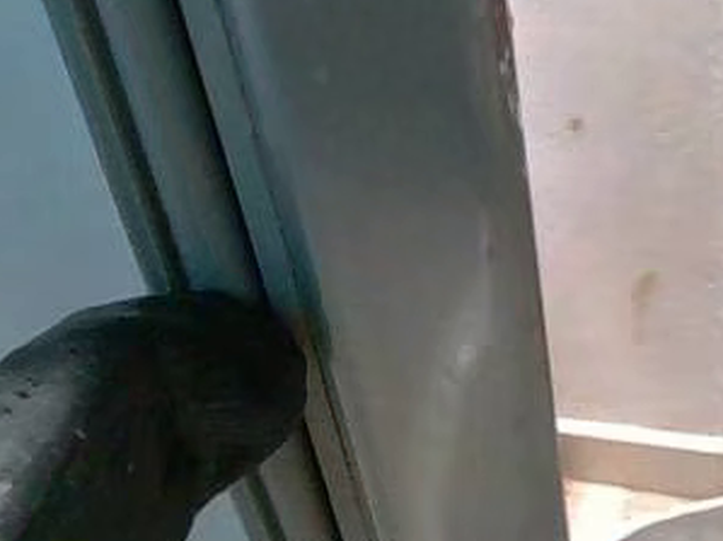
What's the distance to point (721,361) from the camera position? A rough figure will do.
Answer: 98 cm
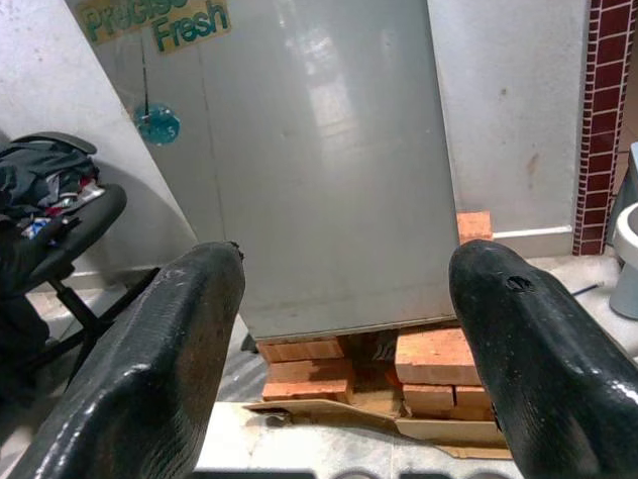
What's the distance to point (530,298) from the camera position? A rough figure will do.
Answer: 7 cm
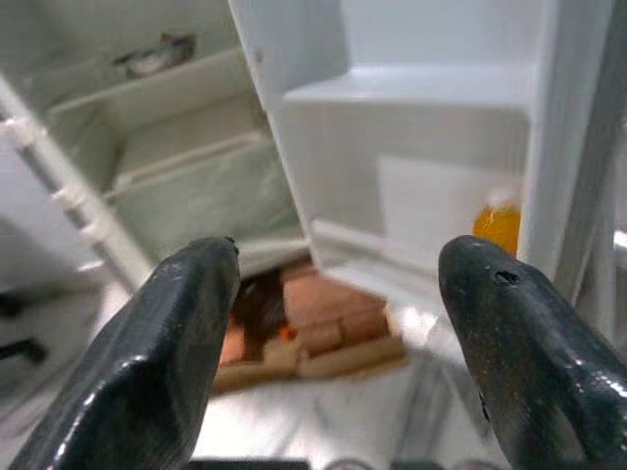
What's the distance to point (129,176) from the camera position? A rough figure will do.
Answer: 77 cm
